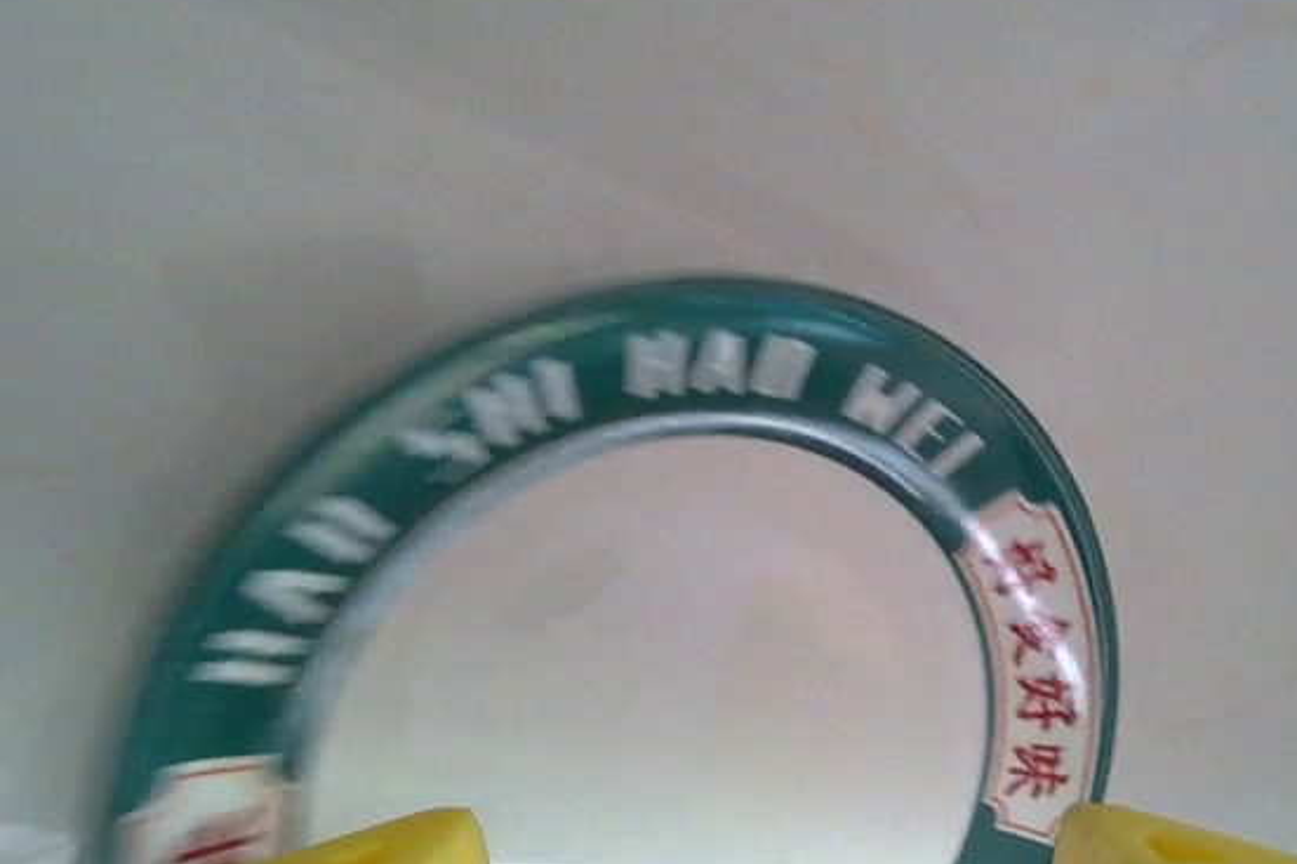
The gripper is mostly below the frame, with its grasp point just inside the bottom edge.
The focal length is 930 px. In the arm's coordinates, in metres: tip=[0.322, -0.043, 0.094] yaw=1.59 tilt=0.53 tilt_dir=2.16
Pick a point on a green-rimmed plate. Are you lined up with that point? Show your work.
Green-rimmed plate: pixel (636, 676)
Where the gripper would land: (583, 652)
Offset right in the image ~ 0.009 m
Offset up in the image ~ -0.006 m
Image right, in the arm's axes = (cos(yaw), sin(yaw)) = (cos(1.59), sin(1.59)) = (-0.019, 1.000)
Image up, in the arm's axes = (-sin(yaw), cos(yaw)) = (-1.000, -0.019)
Move = offset right * image right + offset up * image up = 0.009 * (-0.019, 1.000) + (-0.006) * (-1.000, -0.019) = (0.006, 0.009) m
Target = tip + move = (0.322, -0.043) + (0.006, 0.009) = (0.328, -0.034) m
Length of the move = sqrt(0.006**2 + 0.009**2) = 0.011 m
Lined up (within 0.02 m)? 0.011 < 0.02, so yes
